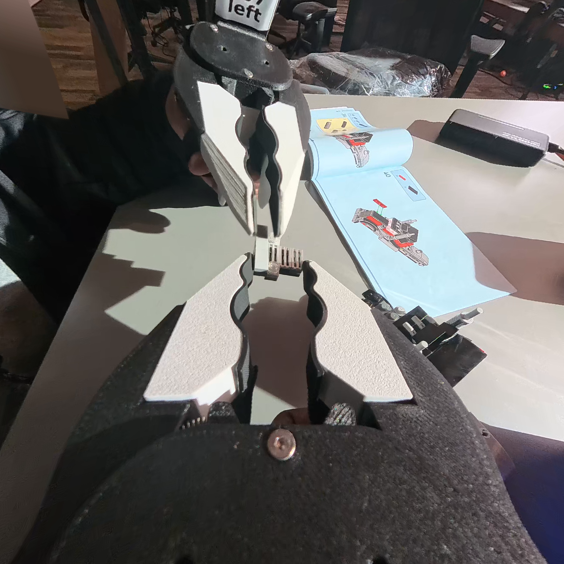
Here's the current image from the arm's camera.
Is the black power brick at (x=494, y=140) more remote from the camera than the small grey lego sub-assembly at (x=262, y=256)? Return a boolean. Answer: true
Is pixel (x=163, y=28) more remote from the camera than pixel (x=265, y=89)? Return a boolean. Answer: true
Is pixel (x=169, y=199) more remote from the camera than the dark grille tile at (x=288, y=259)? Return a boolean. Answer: true
